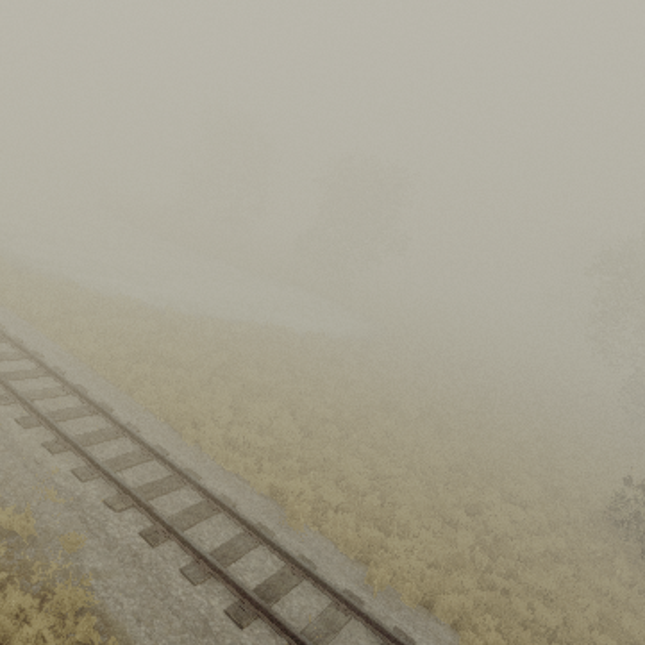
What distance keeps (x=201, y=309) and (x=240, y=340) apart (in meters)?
4.53

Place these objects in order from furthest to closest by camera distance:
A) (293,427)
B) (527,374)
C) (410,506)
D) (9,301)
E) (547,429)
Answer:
(527,374) → (547,429) → (9,301) → (293,427) → (410,506)

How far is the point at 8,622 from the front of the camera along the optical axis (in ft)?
25.5

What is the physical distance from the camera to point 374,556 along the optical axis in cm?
1330

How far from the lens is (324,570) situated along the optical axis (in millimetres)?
11375

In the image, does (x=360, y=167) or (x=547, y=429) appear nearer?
(x=547, y=429)

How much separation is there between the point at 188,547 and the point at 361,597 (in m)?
3.32

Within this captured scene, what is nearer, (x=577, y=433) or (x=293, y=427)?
(x=293, y=427)

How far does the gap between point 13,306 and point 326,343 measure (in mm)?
15837

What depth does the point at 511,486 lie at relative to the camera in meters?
19.9

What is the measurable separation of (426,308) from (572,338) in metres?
19.4

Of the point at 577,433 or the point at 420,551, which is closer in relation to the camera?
the point at 420,551

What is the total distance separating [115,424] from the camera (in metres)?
12.9

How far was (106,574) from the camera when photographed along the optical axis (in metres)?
9.06

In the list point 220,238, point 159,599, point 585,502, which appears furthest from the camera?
point 220,238

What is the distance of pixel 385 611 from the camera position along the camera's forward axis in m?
11.1

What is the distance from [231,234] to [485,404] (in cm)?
3046

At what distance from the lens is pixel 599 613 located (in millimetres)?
15159
